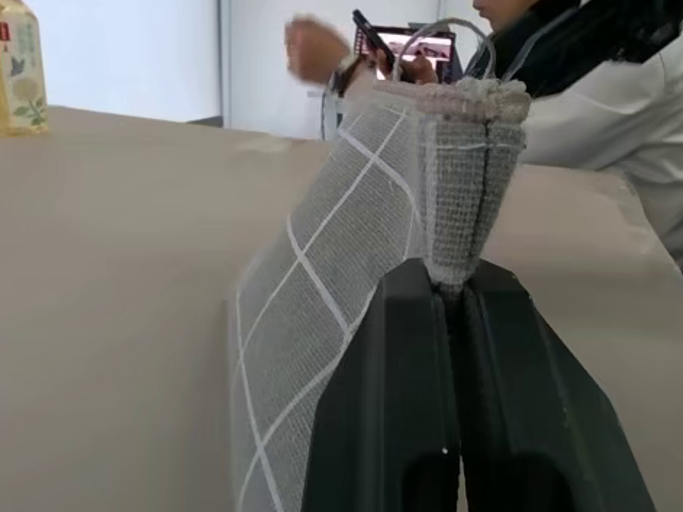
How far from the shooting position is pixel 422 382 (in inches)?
2.54

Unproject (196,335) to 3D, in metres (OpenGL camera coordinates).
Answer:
(-0.062, -0.034, -0.250)

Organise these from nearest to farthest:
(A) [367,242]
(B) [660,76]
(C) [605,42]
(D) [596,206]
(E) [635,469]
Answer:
1. (E) [635,469]
2. (A) [367,242]
3. (C) [605,42]
4. (D) [596,206]
5. (B) [660,76]

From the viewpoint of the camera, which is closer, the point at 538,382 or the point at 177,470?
the point at 538,382

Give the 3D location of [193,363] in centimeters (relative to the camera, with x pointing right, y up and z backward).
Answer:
(-5.8, -4.2, -23.0)

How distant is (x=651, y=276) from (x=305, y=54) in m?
0.613

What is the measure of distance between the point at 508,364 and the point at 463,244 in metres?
0.019

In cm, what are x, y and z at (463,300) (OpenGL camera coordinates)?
(1.7, -0.6, -7.8)

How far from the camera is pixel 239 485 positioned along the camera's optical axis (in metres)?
0.165

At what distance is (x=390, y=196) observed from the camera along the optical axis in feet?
0.484

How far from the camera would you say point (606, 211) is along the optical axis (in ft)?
1.544

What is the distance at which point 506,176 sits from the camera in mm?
75

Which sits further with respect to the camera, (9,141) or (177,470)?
(9,141)

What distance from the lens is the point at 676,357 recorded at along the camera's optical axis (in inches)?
9.83

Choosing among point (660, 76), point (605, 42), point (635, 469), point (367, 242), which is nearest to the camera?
point (635, 469)

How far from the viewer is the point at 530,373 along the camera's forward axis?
0.213 ft

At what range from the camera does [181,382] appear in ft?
0.717

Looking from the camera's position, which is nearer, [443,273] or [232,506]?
[443,273]

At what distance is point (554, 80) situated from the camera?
25.9cm

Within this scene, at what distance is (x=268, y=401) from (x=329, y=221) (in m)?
0.056

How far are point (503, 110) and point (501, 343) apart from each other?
0.030 meters

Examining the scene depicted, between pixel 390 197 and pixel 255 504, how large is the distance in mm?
88
